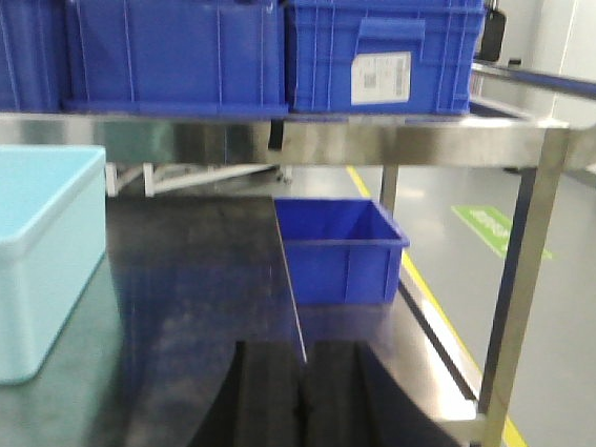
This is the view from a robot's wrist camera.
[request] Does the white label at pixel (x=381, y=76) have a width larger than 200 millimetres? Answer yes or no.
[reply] no
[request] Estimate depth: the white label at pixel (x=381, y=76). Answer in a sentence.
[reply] The white label at pixel (x=381, y=76) sits about 826 millimetres away.
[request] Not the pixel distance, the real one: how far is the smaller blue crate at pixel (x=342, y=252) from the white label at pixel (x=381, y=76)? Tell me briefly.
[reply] approx 454 millimetres
